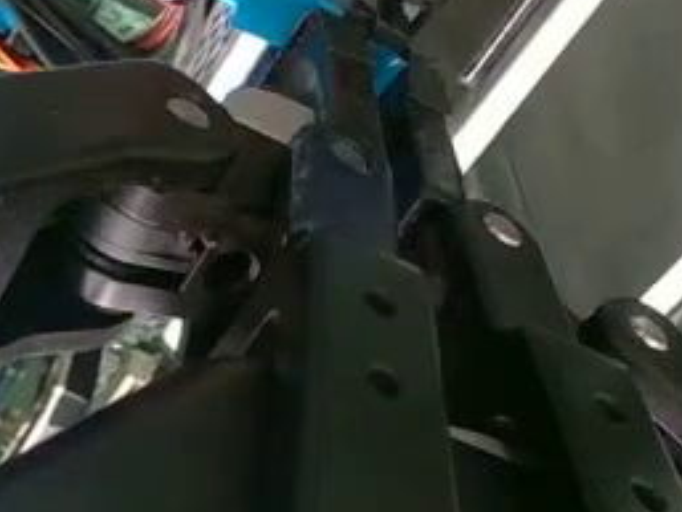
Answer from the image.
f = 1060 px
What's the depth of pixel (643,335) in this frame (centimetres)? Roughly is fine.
roughly 12 cm

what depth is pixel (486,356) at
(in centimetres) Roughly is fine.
roughly 11 cm

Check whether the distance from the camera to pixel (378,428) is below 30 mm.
no

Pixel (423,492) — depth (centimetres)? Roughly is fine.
roughly 8 cm

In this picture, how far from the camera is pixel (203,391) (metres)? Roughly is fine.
roughly 0.08 m

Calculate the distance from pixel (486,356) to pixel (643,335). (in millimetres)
roughly 23 mm

